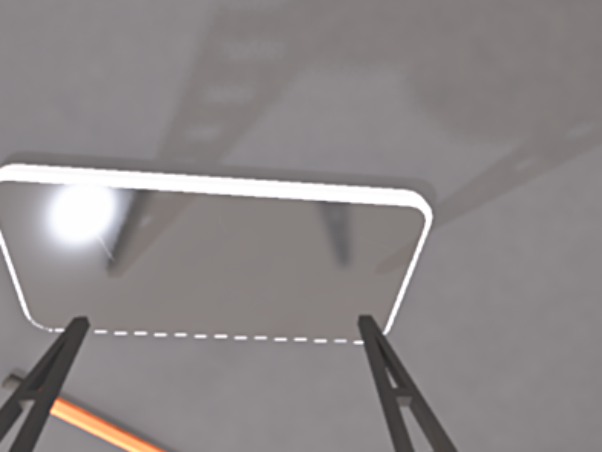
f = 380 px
The distance from the pencil at pixel (111, 432) to the phone at pixel (204, 252) is 5.3 in.
Seen from the camera, the phone at pixel (204, 252) lies at a depth of 5.1 in.
Between the spot at (509, 320) and the spot at (463, 163), the one that comes first in depth is the spot at (463, 163).
From the viewpoint of this photo, the pencil at pixel (111, 432) is 7.5 in away.
A string stretched from the spot at (103, 422) to the spot at (49, 288) would measure 3.9 in.
